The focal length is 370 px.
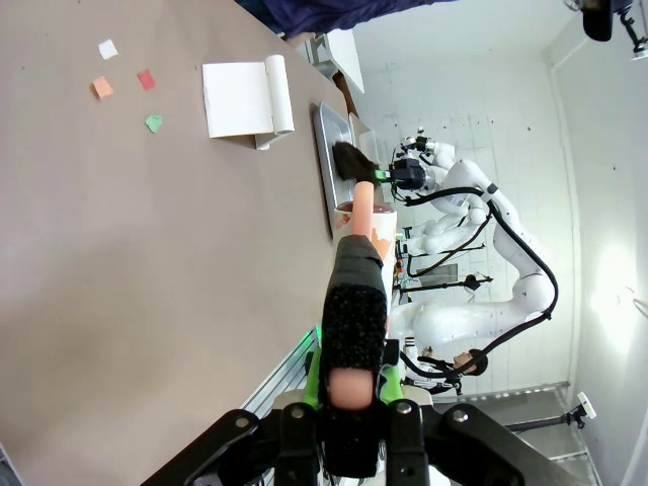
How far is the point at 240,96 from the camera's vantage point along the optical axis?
1.447 feet

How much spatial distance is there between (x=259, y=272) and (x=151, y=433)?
28.8 centimetres

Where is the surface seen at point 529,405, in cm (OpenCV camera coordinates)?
(241.5, 185.2, 359.9)

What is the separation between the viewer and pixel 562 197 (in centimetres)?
337.4

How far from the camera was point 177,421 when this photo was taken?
1.044ft

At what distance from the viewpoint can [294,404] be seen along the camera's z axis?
0.10 m

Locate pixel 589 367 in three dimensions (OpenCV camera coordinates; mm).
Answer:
(2847, 1271, 3072)

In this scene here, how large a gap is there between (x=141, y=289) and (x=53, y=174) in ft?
0.43

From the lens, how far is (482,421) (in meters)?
0.08

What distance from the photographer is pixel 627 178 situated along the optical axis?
2346 millimetres

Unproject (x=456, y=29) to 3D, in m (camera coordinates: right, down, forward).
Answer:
(1.320, -2.189, 3.067)

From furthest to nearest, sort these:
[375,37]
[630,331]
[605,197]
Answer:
1. [375,37]
2. [605,197]
3. [630,331]

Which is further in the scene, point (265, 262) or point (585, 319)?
point (585, 319)

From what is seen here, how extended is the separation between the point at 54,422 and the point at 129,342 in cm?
10.3

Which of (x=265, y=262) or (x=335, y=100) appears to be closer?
(x=265, y=262)

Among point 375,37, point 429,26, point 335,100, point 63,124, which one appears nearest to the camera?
point 63,124

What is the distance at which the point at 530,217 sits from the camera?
11.567ft

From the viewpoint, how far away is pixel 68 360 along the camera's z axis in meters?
0.22

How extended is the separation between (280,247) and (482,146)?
11.965 feet

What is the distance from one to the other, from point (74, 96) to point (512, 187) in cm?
402.7

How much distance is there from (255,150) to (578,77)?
381.7cm

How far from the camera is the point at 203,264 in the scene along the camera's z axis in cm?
39.9

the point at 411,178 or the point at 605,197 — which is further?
the point at 605,197
